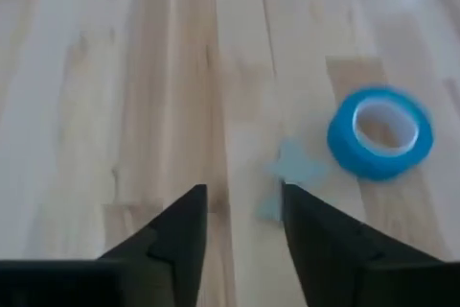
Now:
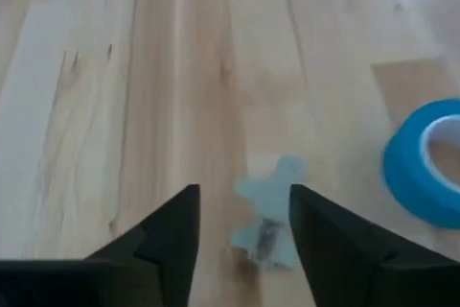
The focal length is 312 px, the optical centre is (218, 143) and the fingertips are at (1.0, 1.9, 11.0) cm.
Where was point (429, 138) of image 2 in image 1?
[359, 116]
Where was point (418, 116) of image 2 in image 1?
[350, 101]
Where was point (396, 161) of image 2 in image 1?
[336, 133]
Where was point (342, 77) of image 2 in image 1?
[303, 69]
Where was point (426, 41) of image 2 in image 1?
[370, 45]
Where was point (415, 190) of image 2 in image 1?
[347, 152]
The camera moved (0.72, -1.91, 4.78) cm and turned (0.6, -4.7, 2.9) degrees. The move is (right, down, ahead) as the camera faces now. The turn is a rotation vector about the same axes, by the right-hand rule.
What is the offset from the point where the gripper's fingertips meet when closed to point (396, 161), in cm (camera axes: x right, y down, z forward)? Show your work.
Same point in image 1: (336, 133)
Lens distortion: small
Without the rotation = (336, 133) rotated by (-0.6, 4.7, -2.9) degrees = (366, 129)
Parallax in y = 129 − 161 = -32 px
Pixels from centre = 129 − 143 = -14 px
Depth = (focal length × move down − pixels from centre × move ahead) ÷ parallax = (312 × (-1.91) − (-14) × 4.78) ÷ (-32) = (-595.92 − (-66.92)) ÷ (-32) = -529 ÷ (-32) = 16.5 cm
Right of the camera = (x − centre x) × depth ÷ focal length = (396 − 218) × 16.5 ÷ 312 = 9.4 cm
Down from the camera = (y − centre y) × depth ÷ focal length = (161 − 143) × 16.5 ÷ 312 = 1.0 cm
Offset = (right, down, depth) − fingertips = (9.4, 1.0, 16.5) − (1.0, 1.9, 11.0) = (8.4, -0.9, 5.5) cm
Between the fingers? no
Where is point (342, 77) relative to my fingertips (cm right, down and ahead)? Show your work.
Same point in image 1: (303, 69)
Lens distortion: small
Without the rotation = (303, 69) rotated by (-0.6, 4.7, -2.9) degrees = (327, 66)
Parallax in x = 327 − 342 = -15 px
Pixels from centre = 327 − 218 = 109 px
Depth = (focal length × move right − pixels from centre × move ahead) ÷ parallax = (312 × 0.72 − 109 × 4.78) ÷ (-15) = (224.64 − 521.02) ÷ (-15) = -296.38 ÷ (-15) = 19.8 cm
Right of the camera = (x − centre x) × depth ÷ focal length = (342 − 218) × 19.8 ÷ 312 = 7.9 cm
Down from the camera = (y − centre y) × depth ÷ focal length = (77 − 143) × 19.8 ÷ 312 = -4.2 cm
Offset = (right, down, depth) − fingertips = (7.9, -4.2, 19.8) − (1.0, 1.9, 11.0) = (6.9, -6.1, 8.8) cm
Between the fingers? no
